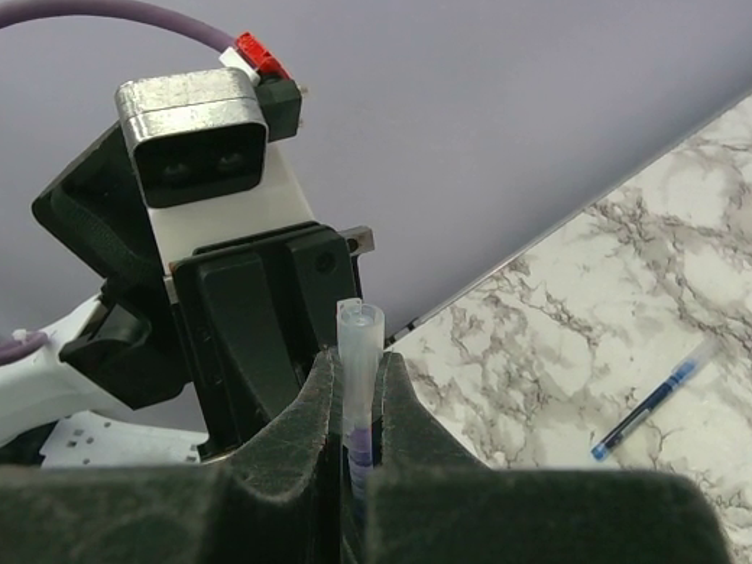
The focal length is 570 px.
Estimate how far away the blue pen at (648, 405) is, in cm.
49.6
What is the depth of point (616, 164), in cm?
73.3
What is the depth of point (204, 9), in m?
0.52
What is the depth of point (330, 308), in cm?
20.0
